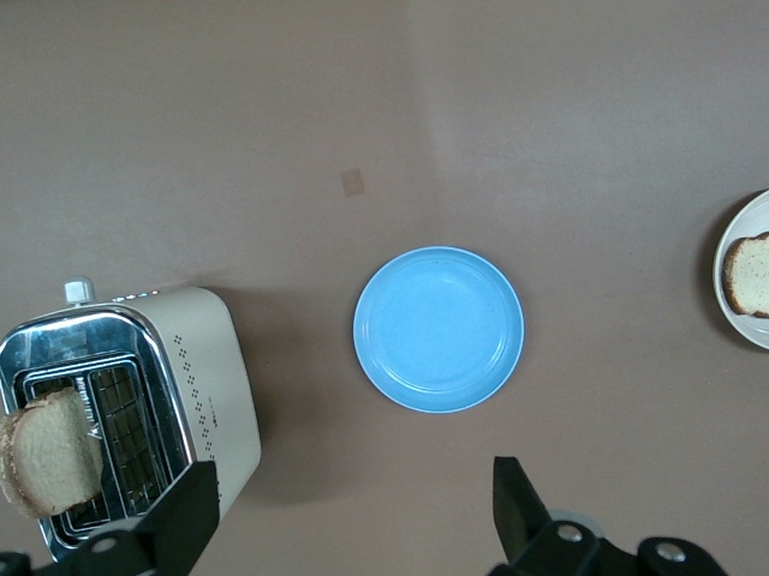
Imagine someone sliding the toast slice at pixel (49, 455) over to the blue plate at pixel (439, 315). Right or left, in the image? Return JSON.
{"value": "right"}

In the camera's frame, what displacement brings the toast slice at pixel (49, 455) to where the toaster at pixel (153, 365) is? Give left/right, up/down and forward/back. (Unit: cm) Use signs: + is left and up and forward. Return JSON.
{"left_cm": -8.3, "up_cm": 7.4, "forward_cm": 0.9}

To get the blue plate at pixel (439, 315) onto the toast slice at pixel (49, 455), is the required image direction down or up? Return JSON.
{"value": "down"}

